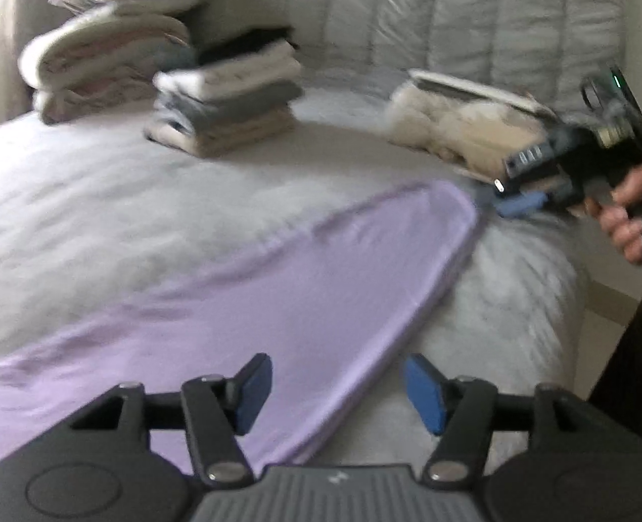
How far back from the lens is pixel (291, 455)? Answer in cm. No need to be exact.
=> ~16 cm
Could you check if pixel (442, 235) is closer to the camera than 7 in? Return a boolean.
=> False
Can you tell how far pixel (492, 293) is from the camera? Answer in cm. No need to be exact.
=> ~26 cm
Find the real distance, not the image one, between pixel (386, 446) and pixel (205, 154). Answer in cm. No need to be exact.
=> ~45 cm
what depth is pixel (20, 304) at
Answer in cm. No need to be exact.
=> ~23 cm
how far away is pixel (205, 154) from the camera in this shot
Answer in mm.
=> ~496 mm
